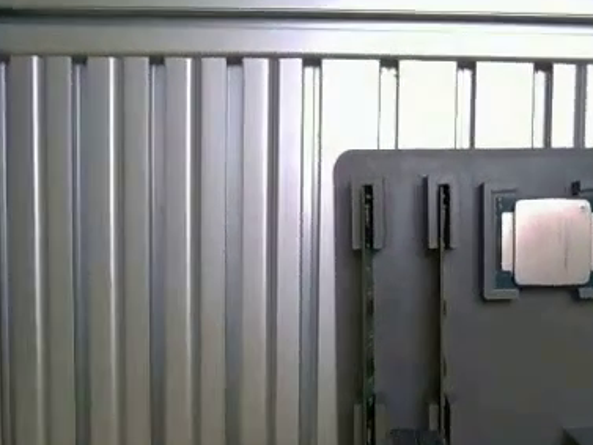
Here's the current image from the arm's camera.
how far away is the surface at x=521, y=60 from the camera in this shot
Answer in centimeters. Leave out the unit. 31.6
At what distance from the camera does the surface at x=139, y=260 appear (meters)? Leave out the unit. 0.335
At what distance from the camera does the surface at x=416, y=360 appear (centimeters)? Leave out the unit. 30.8
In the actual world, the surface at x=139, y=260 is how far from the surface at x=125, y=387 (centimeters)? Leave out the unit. 6.8
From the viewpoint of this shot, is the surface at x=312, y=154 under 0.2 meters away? nope
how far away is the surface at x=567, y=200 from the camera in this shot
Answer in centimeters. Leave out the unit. 28.8
